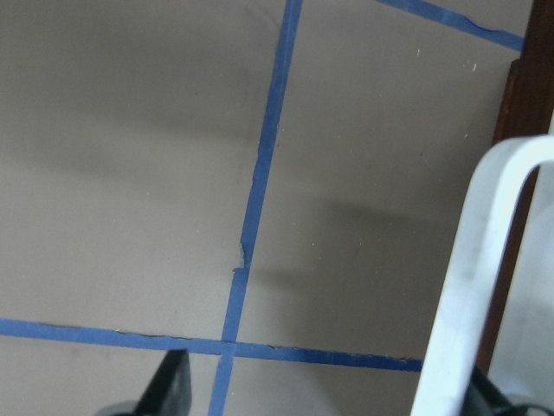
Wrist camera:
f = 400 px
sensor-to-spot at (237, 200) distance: 252 mm
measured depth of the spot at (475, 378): 120 mm
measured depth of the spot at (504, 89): 286 mm
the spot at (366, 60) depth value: 259 mm
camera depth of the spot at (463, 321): 145 mm
